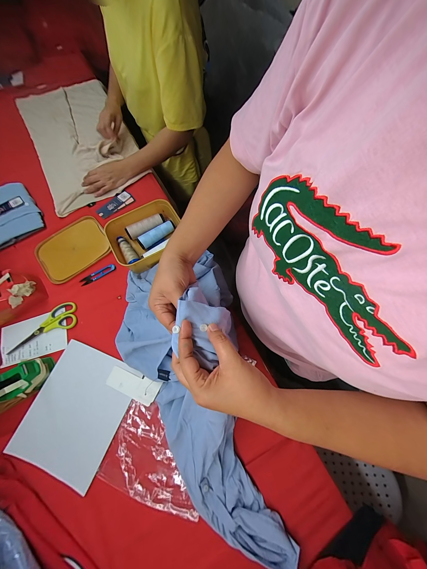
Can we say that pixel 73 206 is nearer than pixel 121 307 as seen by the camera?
No

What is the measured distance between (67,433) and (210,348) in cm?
43.9

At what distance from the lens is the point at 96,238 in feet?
2.15

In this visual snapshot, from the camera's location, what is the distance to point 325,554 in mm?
380

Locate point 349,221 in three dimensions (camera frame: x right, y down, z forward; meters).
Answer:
(0.111, -0.051, 0.172)

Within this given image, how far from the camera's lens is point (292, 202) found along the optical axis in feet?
0.69

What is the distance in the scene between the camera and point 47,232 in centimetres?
65.3

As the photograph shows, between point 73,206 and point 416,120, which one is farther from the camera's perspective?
point 73,206

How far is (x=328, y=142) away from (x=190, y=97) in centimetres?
59.4

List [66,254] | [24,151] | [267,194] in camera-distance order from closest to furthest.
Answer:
1. [267,194]
2. [66,254]
3. [24,151]

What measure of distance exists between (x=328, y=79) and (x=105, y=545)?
78.3 cm

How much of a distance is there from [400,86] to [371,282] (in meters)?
0.13

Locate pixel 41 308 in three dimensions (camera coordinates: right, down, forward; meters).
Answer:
(-0.468, 0.065, 0.573)

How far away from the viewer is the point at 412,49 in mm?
127

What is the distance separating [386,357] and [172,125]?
75.2 centimetres

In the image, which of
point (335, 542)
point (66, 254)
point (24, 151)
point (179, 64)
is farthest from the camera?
point (24, 151)

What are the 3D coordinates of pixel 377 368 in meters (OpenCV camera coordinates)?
(0.149, 0.076, 0.192)

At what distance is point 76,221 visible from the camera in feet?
2.18

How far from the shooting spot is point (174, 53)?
0.51 m

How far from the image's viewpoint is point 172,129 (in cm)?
63.5

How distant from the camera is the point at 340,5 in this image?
151 millimetres

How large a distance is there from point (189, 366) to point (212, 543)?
41.4cm

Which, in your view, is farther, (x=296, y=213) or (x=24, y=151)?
(x=24, y=151)
